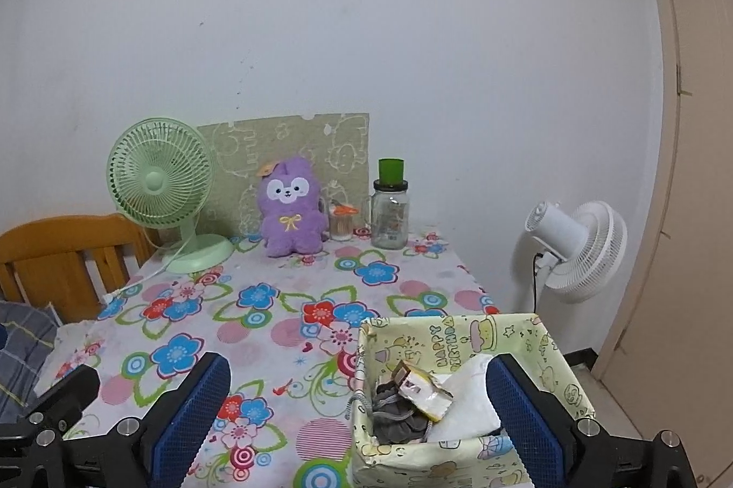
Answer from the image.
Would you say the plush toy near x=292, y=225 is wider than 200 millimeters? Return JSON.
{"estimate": false}
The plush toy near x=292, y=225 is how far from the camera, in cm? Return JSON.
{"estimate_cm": 68.0}
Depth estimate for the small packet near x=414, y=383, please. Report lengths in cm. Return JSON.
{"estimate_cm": 26.2}
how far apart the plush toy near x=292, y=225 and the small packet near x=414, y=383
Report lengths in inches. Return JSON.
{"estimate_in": 19.3}
